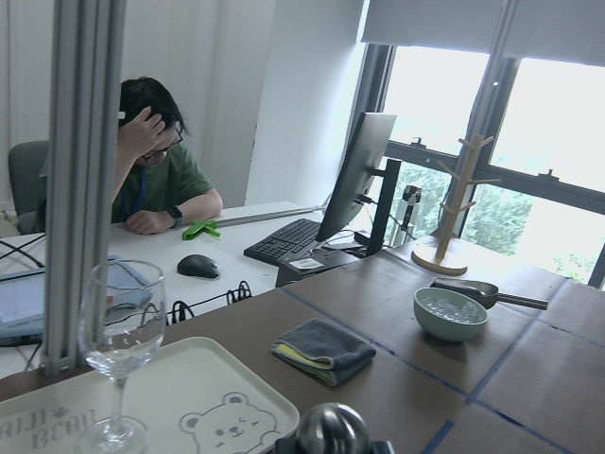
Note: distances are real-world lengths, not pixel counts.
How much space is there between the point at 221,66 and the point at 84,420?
89.75 inches

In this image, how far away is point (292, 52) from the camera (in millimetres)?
2414

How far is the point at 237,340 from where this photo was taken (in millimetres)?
682

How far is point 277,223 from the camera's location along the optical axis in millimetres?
1606

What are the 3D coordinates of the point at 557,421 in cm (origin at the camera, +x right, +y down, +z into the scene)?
(36.4, 27.4, 62.6)

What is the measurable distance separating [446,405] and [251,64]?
2.108 m

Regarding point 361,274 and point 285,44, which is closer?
point 361,274

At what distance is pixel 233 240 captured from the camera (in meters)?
1.368

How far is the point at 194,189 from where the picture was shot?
1.494 meters

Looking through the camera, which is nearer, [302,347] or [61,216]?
[61,216]

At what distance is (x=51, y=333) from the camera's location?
0.530 meters

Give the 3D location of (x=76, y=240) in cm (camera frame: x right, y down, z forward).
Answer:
(-26.3, 1.3, 51.0)

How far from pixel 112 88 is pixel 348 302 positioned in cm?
58.0

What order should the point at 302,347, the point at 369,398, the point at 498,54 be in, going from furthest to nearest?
the point at 498,54 > the point at 302,347 > the point at 369,398

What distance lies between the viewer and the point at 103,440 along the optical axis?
0.458m

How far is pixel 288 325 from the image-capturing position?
2.462 feet

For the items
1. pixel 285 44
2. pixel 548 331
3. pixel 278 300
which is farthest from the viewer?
pixel 285 44

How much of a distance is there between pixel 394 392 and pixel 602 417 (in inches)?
12.68

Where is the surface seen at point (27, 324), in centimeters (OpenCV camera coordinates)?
(-47.4, 16.4, 75.5)

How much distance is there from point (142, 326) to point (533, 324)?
824 millimetres

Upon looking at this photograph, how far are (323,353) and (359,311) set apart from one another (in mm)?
201

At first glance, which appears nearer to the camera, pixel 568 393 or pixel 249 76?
pixel 568 393

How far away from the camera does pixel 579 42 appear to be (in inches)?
84.07
